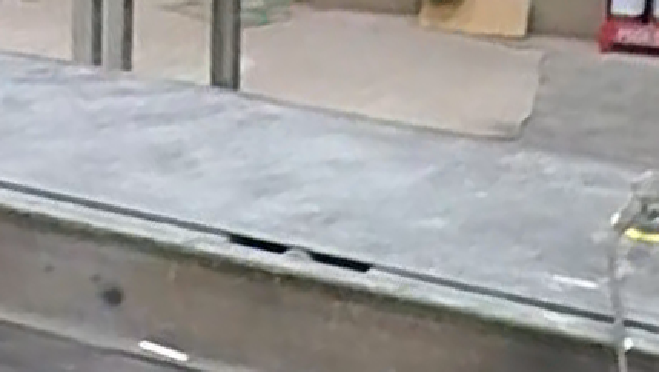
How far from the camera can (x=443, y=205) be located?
1.82 m

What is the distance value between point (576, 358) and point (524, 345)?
69 millimetres

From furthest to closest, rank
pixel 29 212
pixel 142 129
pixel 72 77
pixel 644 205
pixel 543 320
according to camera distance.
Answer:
pixel 72 77
pixel 142 129
pixel 29 212
pixel 644 205
pixel 543 320

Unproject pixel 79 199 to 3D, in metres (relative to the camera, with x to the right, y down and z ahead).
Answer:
(-0.400, 0.021, 1.934)

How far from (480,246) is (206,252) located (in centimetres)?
39.3

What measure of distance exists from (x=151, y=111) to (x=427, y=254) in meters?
0.69

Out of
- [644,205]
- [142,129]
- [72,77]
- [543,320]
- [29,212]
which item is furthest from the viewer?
[72,77]

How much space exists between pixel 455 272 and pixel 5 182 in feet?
2.74

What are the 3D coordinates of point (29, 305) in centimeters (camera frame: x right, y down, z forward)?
(-47.5, 18.9, 192.6)

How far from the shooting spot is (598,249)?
1675 millimetres

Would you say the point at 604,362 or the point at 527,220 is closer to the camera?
the point at 604,362

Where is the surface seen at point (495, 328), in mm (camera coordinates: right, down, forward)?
(215, 184, 1533)

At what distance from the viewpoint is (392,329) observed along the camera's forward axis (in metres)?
1.61

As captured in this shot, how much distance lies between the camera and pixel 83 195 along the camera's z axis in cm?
193.4

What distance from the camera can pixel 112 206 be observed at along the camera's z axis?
6.120 ft

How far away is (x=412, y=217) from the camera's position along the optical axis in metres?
1.80

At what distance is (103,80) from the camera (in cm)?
235.9

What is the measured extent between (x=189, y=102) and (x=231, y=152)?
26.4 centimetres

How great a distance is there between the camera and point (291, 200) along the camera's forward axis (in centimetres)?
181.7

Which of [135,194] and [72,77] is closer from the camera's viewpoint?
[135,194]

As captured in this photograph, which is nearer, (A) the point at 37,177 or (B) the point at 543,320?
(B) the point at 543,320

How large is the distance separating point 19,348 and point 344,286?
138.4 centimetres

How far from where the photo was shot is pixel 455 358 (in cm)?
159.4
